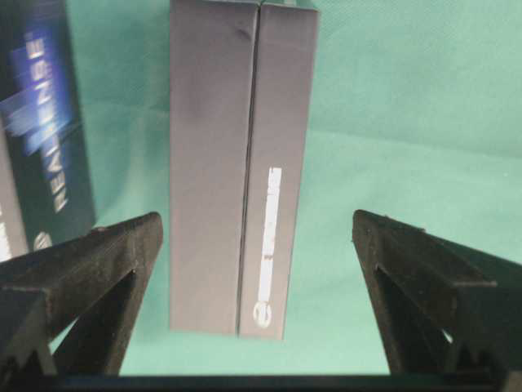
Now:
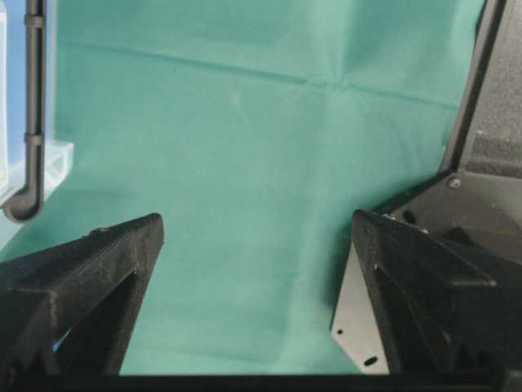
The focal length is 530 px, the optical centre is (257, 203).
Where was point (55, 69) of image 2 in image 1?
out of view
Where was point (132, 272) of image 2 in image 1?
on the gripper
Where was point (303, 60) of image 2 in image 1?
out of view
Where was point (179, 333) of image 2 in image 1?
[472, 114]
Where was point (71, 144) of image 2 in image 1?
out of view
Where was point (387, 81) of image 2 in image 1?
out of view
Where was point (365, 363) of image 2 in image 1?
out of view
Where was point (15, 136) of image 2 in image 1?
out of view
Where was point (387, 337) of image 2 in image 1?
on the gripper
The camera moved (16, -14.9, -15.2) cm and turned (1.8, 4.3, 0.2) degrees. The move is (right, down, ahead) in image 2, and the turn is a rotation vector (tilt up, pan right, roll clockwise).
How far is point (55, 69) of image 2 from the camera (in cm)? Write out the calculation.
Same point in image 1: out of view, so can't triangulate
Estimated depth: about 36.9 cm
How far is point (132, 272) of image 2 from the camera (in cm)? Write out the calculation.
Same point in image 1: it moves with the camera, so can't triangulate
Estimated depth: about 13.8 cm
